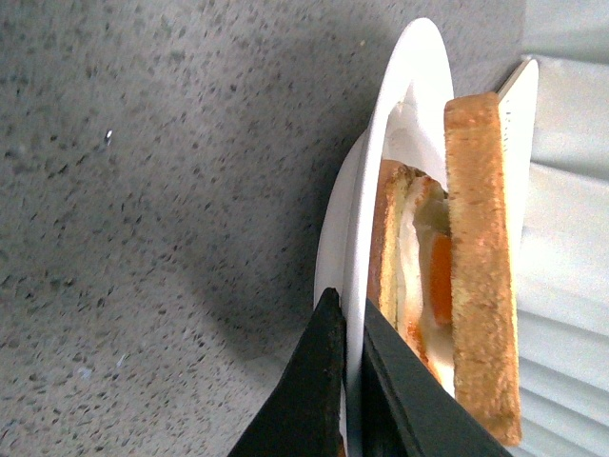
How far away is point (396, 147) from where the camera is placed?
0.553 ft

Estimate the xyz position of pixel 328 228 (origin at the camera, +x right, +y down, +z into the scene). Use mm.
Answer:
(8, -2, 125)

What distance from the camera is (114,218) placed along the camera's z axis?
0.106 meters

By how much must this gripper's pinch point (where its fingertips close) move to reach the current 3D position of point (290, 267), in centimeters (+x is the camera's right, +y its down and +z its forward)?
(-1.6, -0.4, 6.8)

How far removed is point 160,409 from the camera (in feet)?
0.440

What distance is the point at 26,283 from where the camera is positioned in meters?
0.093

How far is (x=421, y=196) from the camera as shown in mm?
145

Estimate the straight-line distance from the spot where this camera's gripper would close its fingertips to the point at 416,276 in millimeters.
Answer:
50

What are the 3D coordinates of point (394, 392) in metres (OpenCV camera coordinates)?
(0.015, 0.027, 0.065)

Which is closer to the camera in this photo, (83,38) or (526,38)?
(83,38)

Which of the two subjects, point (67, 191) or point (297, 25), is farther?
point (297, 25)

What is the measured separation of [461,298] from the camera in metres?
0.122

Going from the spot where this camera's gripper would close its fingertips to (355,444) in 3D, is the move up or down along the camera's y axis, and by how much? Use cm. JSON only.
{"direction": "down", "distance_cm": 2.5}

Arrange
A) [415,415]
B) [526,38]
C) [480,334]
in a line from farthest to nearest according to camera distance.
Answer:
[526,38], [480,334], [415,415]

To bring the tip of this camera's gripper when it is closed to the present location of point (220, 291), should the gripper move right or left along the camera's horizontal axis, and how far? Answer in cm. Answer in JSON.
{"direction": "left", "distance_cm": 4.2}

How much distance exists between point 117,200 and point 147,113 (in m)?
0.026

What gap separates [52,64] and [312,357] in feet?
0.285

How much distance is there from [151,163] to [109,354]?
5.9 centimetres

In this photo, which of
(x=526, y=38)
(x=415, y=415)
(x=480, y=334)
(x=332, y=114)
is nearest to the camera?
(x=415, y=415)

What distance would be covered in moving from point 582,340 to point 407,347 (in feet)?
2.028

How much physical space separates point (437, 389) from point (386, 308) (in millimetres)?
62

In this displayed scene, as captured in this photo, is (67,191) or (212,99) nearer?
(67,191)

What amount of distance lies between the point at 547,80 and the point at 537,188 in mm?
133

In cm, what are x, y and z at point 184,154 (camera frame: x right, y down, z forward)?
(-3.7, -2.5, 11.8)

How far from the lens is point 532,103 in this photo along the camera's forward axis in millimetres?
397

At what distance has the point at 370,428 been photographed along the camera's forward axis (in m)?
0.074

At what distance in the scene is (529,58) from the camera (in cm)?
38.2
